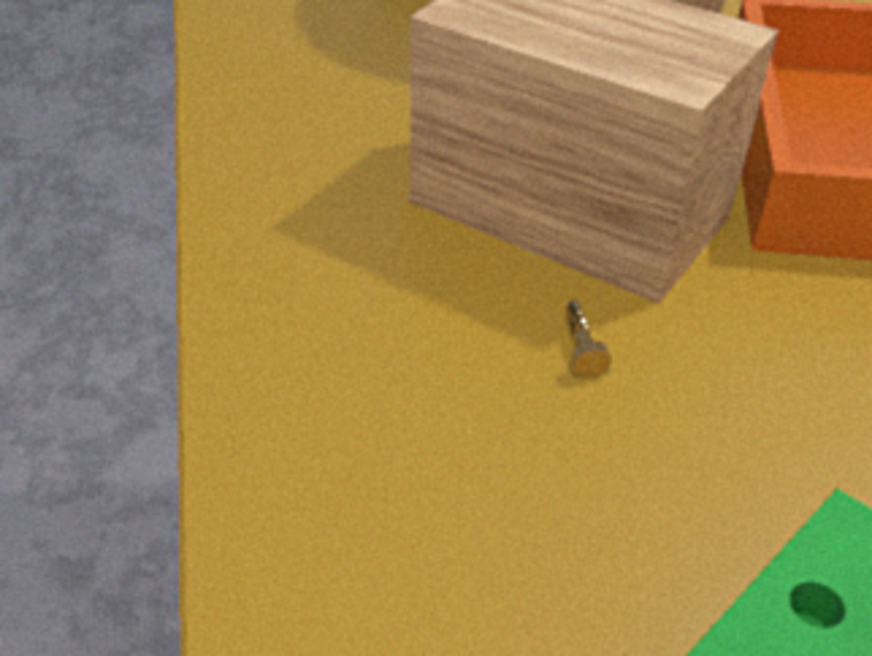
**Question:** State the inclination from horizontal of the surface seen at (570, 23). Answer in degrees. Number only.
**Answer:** 0

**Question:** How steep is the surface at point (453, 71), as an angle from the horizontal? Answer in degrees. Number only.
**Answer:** 90

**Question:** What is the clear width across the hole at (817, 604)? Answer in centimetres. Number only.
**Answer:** 1.3

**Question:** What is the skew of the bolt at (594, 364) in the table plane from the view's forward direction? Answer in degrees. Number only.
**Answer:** 9

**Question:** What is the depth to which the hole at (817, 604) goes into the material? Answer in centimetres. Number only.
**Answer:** 1.3

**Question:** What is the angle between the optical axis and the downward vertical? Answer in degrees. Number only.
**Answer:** 48

